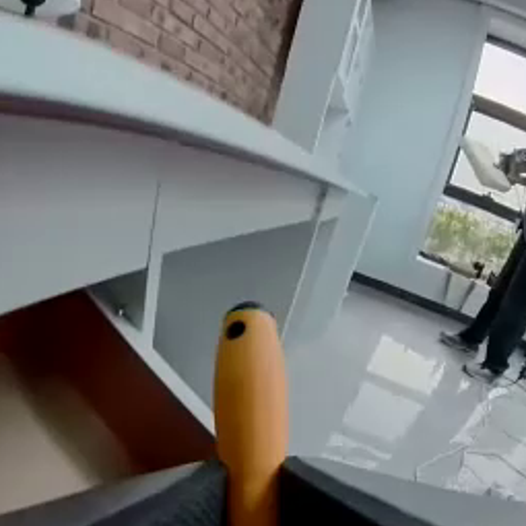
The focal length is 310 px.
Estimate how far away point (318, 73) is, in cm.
126.7
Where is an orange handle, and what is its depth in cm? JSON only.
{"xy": [250, 401], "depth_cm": 10.3}
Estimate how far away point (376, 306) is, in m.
2.382
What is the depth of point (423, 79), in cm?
200.9
